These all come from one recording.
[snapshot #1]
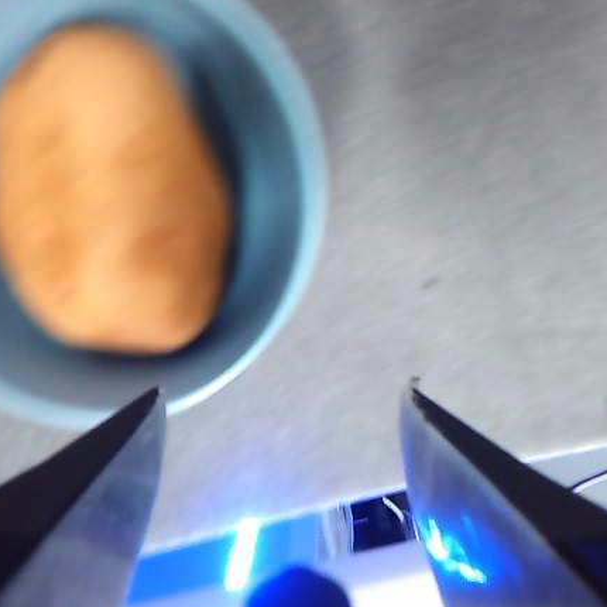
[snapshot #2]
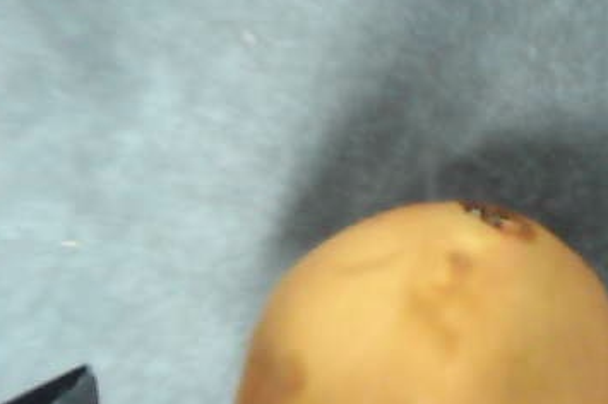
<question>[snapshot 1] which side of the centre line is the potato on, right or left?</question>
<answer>left</answer>
